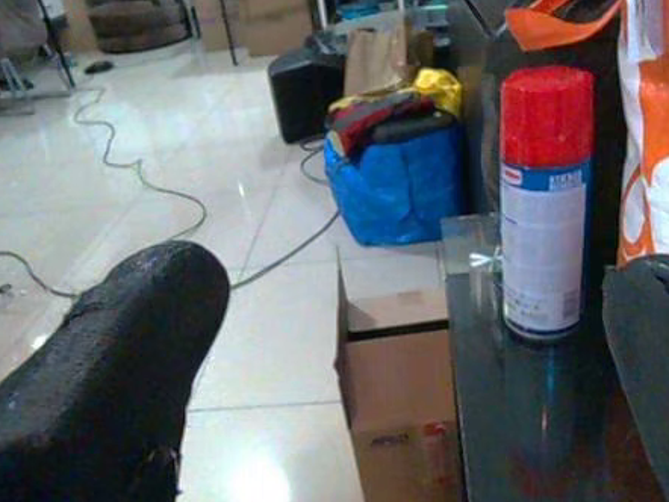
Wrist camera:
- est. distance pixel <575, 281> to pixel <648, 248> (inches): 4
- small box (x, y): <398, 402>
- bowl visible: 0
